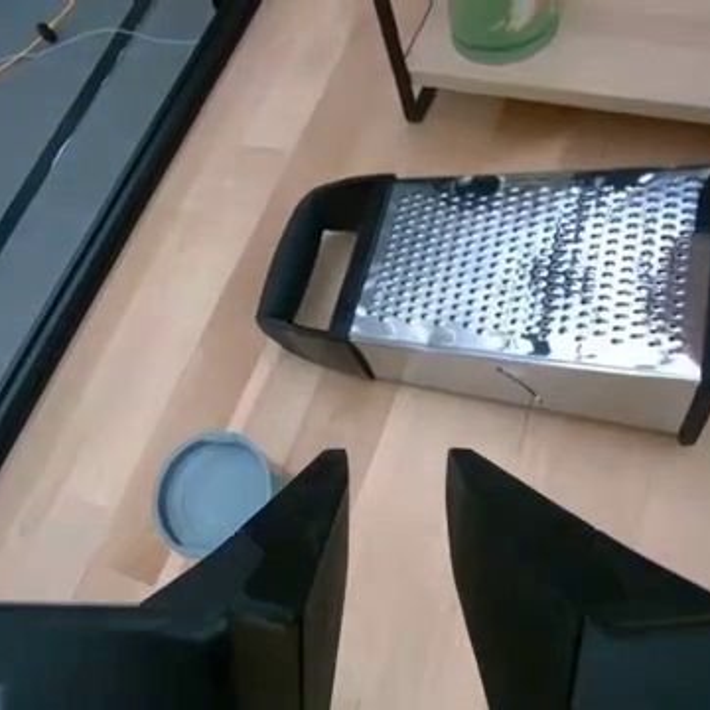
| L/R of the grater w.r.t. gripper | right |
